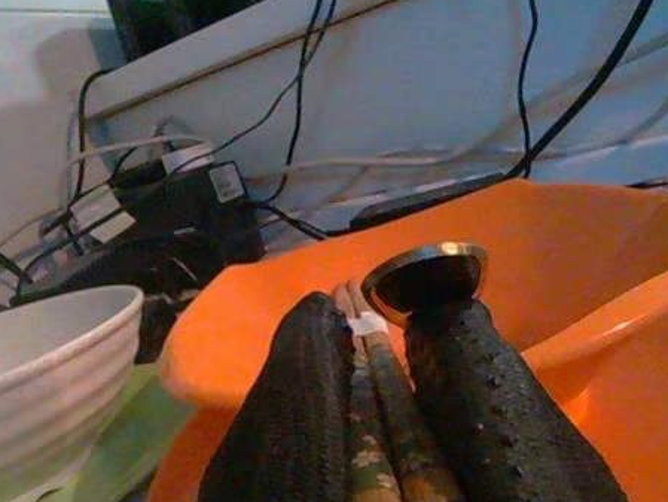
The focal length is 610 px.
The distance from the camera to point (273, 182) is 64.6 centimetres.
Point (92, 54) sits 78.6 centimetres from the camera.
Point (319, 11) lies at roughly 53.6 centimetres from the camera.
